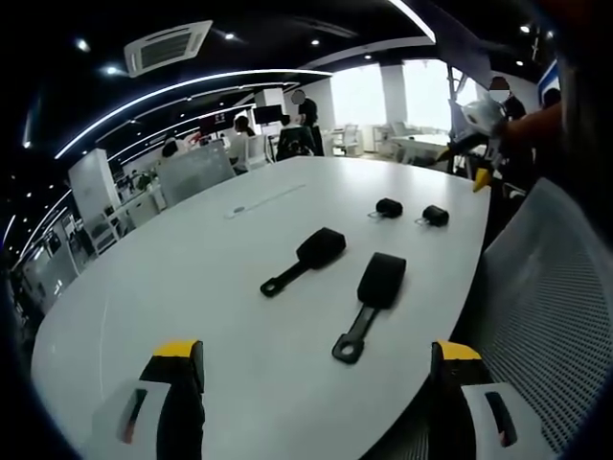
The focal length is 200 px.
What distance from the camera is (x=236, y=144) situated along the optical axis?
2.33 meters

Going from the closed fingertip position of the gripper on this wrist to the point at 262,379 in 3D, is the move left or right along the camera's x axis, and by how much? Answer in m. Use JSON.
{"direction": "left", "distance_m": 0.060}

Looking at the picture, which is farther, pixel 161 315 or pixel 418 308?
pixel 161 315

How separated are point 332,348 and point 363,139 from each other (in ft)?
16.66

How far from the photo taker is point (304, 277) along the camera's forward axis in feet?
0.98

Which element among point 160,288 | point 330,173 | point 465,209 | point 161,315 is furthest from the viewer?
point 330,173

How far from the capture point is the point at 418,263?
0.945 feet

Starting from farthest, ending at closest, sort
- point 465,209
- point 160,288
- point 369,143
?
point 369,143
point 465,209
point 160,288

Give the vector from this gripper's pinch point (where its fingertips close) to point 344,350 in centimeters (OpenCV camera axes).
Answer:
(2.6, 5.5, 8.0)

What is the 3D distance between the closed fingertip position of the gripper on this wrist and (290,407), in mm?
108

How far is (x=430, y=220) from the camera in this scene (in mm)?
373

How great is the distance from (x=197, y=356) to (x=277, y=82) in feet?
21.36

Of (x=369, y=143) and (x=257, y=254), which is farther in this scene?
(x=369, y=143)

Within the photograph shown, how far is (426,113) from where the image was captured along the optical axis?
3.18 meters

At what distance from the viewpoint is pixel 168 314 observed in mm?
257

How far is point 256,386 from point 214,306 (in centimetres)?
14.7

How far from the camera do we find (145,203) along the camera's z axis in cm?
148.8

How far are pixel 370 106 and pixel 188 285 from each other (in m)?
5.11

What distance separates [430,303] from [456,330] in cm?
5.2

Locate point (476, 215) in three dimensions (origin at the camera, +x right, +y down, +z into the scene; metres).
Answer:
(0.390, -0.072, 0.378)

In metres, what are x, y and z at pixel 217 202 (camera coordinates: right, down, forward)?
(-0.356, -0.152, 0.660)

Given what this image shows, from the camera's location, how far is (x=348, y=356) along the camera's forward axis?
18.8 cm

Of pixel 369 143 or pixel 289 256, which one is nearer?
pixel 289 256

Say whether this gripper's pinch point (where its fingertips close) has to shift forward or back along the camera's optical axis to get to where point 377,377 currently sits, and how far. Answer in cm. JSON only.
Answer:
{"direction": "forward", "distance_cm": 4.9}

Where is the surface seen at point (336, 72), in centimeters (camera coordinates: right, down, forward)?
(52.7, -451.2, 386.9)

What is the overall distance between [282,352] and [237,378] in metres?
0.06

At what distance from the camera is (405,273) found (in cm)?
27.5
